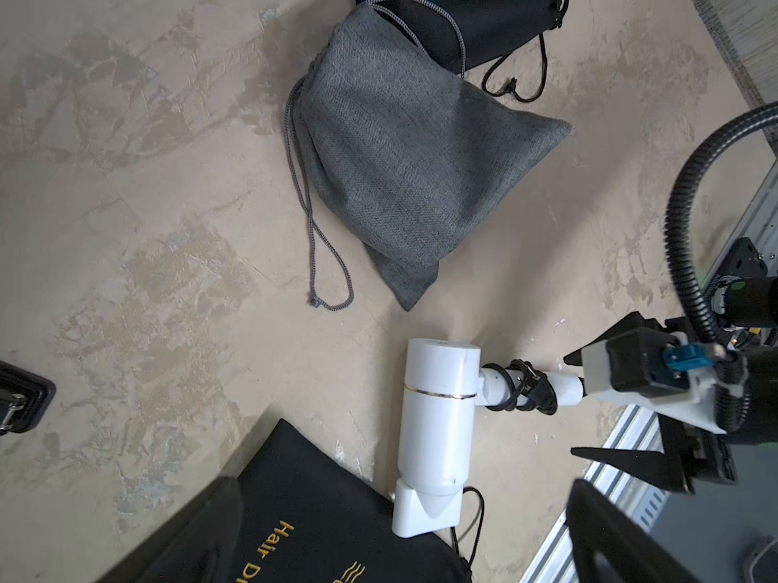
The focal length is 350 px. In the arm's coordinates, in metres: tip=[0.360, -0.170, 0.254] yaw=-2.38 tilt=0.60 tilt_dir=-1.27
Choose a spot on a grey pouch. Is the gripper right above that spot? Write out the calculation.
Grey pouch: pixel (413, 151)
Going straight down, the gripper lands at: (331, 375)
Error right in the image ≈ 0.055 m
Error up in the image ≈ 0.172 m
Image right, in the arm's axes = (cos(yaw), sin(yaw)) = (cos(-2.38), sin(-2.38)) = (-0.724, -0.690)
Image up, in the arm's axes = (-sin(yaw), cos(yaw)) = (0.690, -0.724)
Move = error right * image right + error up * image up = 0.055 * (-0.724, -0.690) + 0.172 * (0.690, -0.724) = (0.079, -0.162) m
Goal = tip + move = (0.360, -0.170) + (0.079, -0.162) = (0.439, -0.332) m
Distance to move = sqrt(0.079^2 + (-0.162)^2) = 0.180 m
Lined up (within 0.02 m)? 0.180 >= 0.02, so no
